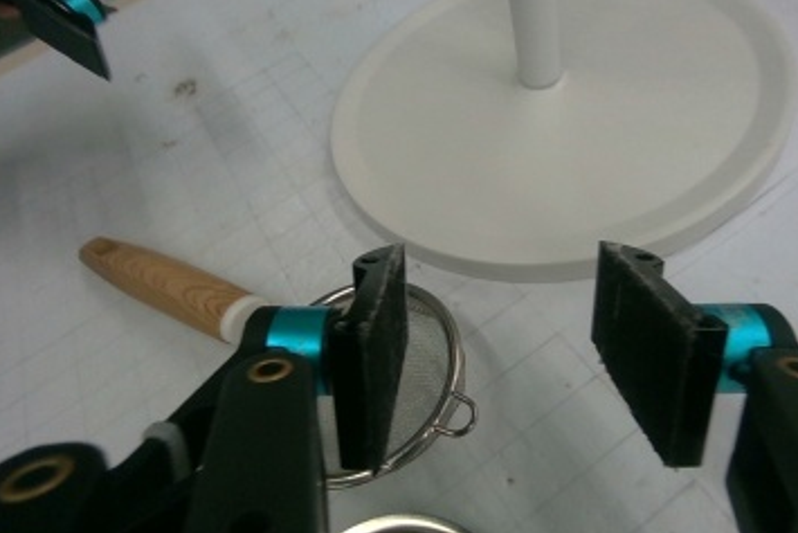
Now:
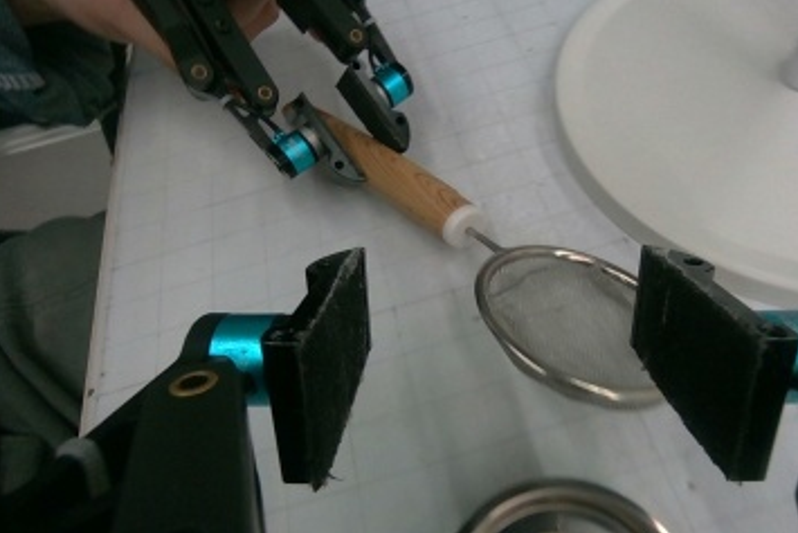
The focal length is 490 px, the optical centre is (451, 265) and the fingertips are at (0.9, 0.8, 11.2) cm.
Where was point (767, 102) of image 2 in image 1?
[512, 106]
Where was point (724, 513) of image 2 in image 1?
[545, 498]
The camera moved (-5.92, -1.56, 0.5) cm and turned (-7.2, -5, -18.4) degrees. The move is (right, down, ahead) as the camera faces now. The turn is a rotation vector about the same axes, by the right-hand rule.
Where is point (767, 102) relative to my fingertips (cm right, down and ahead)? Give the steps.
Match in image 1: (512, 106)
Lens distortion: small
Without the rotation = (512, 106) rotated by (7.2, 5, 18.4) degrees = (620, 69)
Disparity in x = 620 − 767 = -147 px
Pixels from centre = 620 − 451 = 169 px
Depth = (focal length × move right − pixels from centre × move ahead) / disparity = (490 × (-5.92) − 169 × 0.5) / (-147) = (-2900.8 − 84.5) / (-147) = -2985.3 / (-147) = 20.3 cm
Right of the camera ≈ 13.3 cm
Down from the camera ≈ -6.8 cm
From the fingertips = (right, down, depth) − fingertips = (13.3, -6.8, 20.3) − (0.9, 0.8, 11.2) = (12.4, -7.6, 9.1) cm
Between the fingers? no
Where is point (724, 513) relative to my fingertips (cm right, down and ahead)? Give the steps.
Match in image 1: (545, 498)
Lens distortion: small
Without the rotation = (545, 498) rotated by (7.2, 5, 18.4) degrees = (517, 453)
Disparity in x = 517 − 724 = -207 px
Pixels from centre = 517 − 451 = 66 px
Depth = (focal length × move right − pixels from centre × move ahead) / disparity = (490 × (-5.92) − 66 × 0.5) / (-207) = (-2900.8 − 33) / (-207) = -2933.8 / (-207) = 14.2 cm
Right of the camera = (x − centre x) × depth / focal length = (724 − 451) × 14.2 / 490 = 7.9 cm
Down from the camera = (y − centre y) × depth / focal length = (513 − 265) × 14.2 / 490 = 7.2 cm
From the fingertips = (right, down, depth) − fingertips = (7.9, 7.2, 14.2) − (0.9, 0.8, 11.2) = (7.0, 6.4, 3.0) cm
Between the fingers? no
